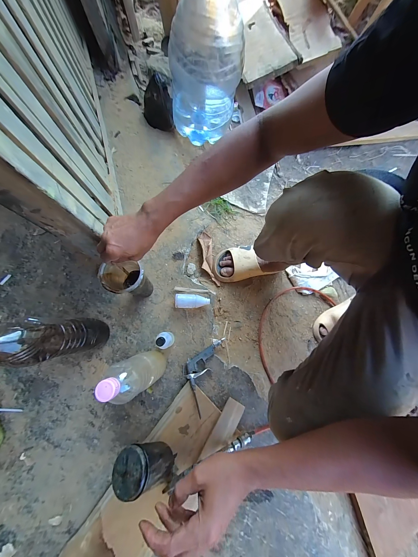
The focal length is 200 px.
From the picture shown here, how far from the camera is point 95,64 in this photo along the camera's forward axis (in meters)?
0.831

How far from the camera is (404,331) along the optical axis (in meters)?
0.361

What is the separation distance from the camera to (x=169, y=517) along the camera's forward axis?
11.51 inches

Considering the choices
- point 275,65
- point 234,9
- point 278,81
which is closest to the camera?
point 234,9

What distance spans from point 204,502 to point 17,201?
49.1 centimetres

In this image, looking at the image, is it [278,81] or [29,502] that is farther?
[278,81]

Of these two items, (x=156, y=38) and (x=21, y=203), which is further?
(x=156, y=38)

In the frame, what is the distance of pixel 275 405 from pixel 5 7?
31.62 inches

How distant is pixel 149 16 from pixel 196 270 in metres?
1.483

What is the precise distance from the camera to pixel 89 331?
494 millimetres

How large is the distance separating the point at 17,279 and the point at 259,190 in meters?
0.899

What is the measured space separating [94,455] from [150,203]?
62.7 centimetres

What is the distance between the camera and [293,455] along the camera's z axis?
11.91 inches

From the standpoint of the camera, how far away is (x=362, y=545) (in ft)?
1.708

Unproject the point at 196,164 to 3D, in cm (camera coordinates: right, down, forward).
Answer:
(-2.1, -19.6, 34.4)

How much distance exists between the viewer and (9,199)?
280 millimetres

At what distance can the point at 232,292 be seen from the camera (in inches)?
26.69

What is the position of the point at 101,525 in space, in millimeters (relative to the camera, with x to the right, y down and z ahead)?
(-248, 572, 466)

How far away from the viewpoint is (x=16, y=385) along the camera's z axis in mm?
548

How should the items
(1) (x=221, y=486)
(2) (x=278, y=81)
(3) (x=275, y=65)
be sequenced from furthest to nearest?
(2) (x=278, y=81)
(3) (x=275, y=65)
(1) (x=221, y=486)

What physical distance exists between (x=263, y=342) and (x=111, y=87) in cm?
118.0

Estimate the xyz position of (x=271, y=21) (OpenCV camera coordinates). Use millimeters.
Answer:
(267, -1098, 857)

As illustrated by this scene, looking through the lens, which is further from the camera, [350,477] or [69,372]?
[69,372]
